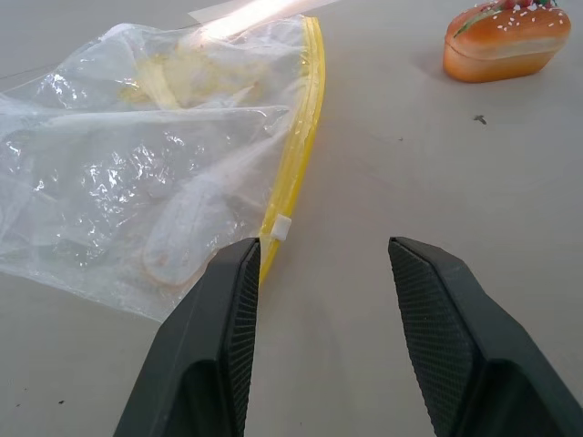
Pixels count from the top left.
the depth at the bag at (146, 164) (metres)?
Looks like 0.168 metres.
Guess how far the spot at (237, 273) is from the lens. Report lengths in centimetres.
Depth: 7.4 centimetres.
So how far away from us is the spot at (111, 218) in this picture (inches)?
I'd estimate 6.1 inches.
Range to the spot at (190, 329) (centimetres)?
I'd estimate 6.3 centimetres.
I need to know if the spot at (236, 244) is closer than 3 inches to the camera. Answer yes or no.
no
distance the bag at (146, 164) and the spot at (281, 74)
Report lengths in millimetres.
102 millimetres or so.
